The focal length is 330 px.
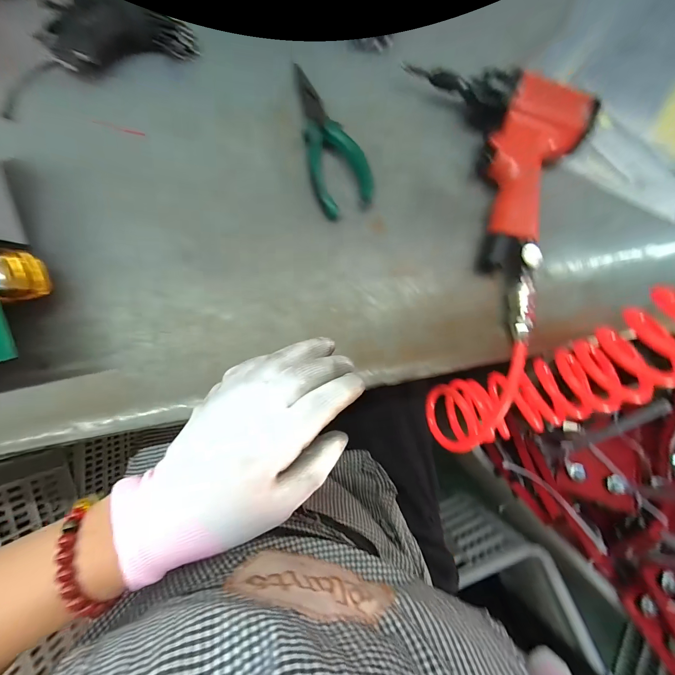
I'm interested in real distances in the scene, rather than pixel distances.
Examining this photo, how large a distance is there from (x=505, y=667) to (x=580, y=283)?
315 mm

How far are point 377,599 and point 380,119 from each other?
39.9cm

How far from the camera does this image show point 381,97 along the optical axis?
32.0 cm

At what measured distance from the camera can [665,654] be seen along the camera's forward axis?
0.651m

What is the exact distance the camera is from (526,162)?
0.297 meters

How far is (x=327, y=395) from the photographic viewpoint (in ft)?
0.654

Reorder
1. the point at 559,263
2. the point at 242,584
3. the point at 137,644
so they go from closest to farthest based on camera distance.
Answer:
the point at 137,644 → the point at 242,584 → the point at 559,263

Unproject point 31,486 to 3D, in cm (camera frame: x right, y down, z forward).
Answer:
(-57.1, 27.7, 61.2)

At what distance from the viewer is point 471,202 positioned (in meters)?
0.309

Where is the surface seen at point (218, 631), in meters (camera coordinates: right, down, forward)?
(-0.057, 0.141, 0.157)

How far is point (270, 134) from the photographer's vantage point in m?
0.315

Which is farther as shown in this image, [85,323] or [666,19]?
[666,19]

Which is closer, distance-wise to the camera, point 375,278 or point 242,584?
point 242,584

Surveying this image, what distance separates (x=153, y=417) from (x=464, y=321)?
0.956ft

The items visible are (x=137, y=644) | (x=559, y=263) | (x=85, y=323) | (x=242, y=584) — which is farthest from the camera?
(x=559, y=263)

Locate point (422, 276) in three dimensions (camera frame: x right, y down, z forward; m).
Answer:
(0.080, -0.058, 0.309)

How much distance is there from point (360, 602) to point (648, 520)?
807mm

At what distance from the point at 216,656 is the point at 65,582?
8.6 centimetres

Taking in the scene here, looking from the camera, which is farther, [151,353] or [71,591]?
[151,353]

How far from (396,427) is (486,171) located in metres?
0.284

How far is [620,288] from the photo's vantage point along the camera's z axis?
31.1 centimetres

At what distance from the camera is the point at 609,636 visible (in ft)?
2.867

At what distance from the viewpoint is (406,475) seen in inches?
15.46
